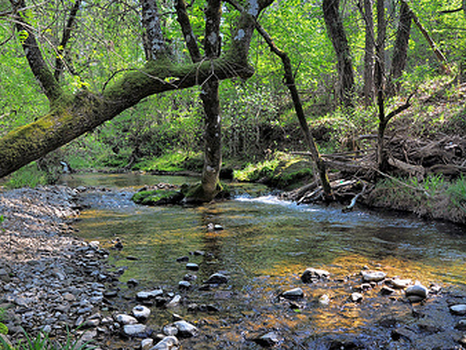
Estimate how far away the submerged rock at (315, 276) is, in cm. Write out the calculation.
Opposite edges: (300, 279), (329, 272)
Physical size ≈ 34.5 cm
Apparent size = √((329 - 300)² + (279 - 272)²) = 30 px
Focal length ≈ 390 px
Distance from the camera = focal length × physical size / apparent size = 390 × 34.5 / 30 = 448.5 cm
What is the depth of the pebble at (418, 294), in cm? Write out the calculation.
Opposite edges: (404, 293), (428, 293)
Physical size ≈ 24.7 cm
Apparent size = 428 - 404 = 24 px
Distance from the camera = focal length × physical size / apparent size = 390 × 24.7 / 24 = 401.4 cm
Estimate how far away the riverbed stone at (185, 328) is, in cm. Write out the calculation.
Opposite edges: (173, 323), (196, 334)
Physical size ≈ 22.0 cm
Apparent size = √((196 - 173)² + (334 - 323)²) = 25 px
Distance from the camera = focal length × physical size / apparent size = 390 × 22.0 / 25 = 343.2 cm
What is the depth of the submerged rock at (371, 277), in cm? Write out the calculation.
Opposite edges: (360, 276), (386, 276)
Physical size ≈ 30.0 cm
Apparent size = 386 - 360 = 26 px
Distance from the camera = focal length × physical size / apparent size = 390 × 30.0 / 26 = 450.0 cm
